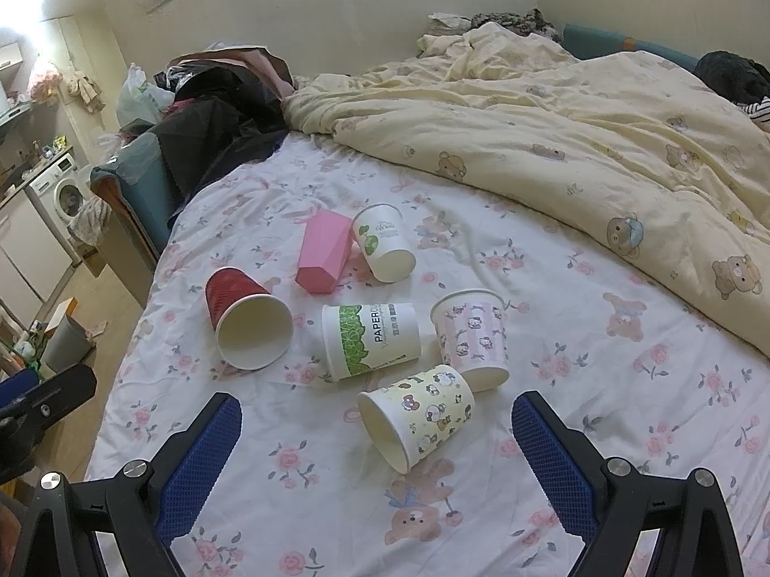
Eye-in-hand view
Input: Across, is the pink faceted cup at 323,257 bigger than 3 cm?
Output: Yes.
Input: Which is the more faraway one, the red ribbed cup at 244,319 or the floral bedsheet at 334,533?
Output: The red ribbed cup.
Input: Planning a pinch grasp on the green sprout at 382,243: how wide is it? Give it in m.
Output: 0.054 m.
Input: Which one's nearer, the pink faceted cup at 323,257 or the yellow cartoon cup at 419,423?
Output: The yellow cartoon cup.
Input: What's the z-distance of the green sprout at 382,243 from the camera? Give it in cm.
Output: 39.4 cm.
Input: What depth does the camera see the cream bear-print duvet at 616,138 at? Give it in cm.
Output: 44.0 cm.
